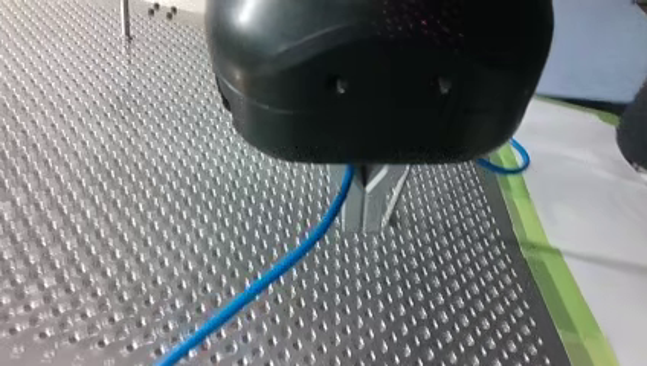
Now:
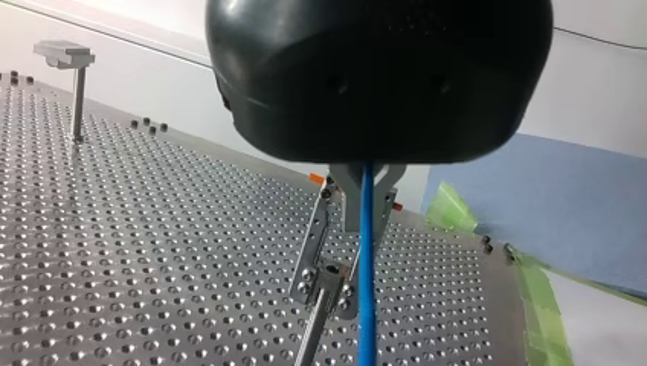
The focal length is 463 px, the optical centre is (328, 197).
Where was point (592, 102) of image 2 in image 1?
out of view
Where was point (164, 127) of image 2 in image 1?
[174, 10]
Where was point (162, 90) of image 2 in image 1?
out of view
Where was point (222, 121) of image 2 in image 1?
out of view
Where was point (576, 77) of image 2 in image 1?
out of view
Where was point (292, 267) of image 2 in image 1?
hidden
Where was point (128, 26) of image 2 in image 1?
out of view
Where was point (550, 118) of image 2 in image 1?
out of view
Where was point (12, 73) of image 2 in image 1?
out of view
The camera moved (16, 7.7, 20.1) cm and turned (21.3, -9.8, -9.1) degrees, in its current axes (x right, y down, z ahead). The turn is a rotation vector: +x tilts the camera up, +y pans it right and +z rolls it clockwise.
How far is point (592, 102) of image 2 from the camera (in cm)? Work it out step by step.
Same point in image 1: out of view, so can't triangulate
Estimated depth ≈ 116.0 cm
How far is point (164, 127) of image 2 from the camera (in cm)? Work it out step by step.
Same point in image 1: (174, 10)
Lens distortion: small
Without the rotation = (174, 10) rotated by (-21.3, 9.8, 9.1) degrees = (282, 181)
Disparity in x = 282 − 164 = 118 px
Pixels from centre = 282 − 328 = -46 px
Depth = (focal length × move right − pixels from centre × move ahead) ÷ disparity = (463 × 16 − (-46) × 20.1) ÷ 118 = (7408 − (-924.6)) ÷ 118 = 8332.6 ÷ 118 = 70.6 cm
